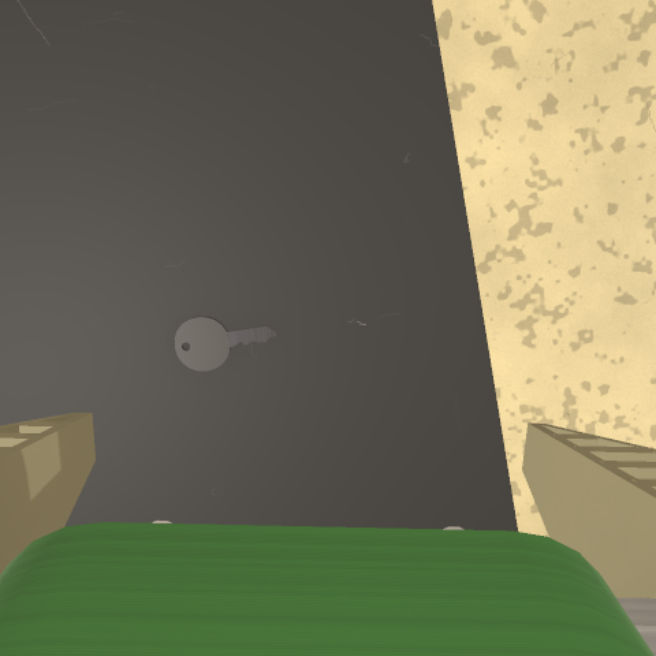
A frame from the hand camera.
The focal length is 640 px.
In camera coordinates, the key near (212,342) has a depth of 29.5 cm.
Measured left/right from the fingertips, the key near (212,342) sits 4.7 cm to the left.
The axial distance from the jaws to the spot at pixel (230,365) is 16.1 cm.
From the end effector fingertips to the spot at pixel (304,310) it is 16.3 cm.
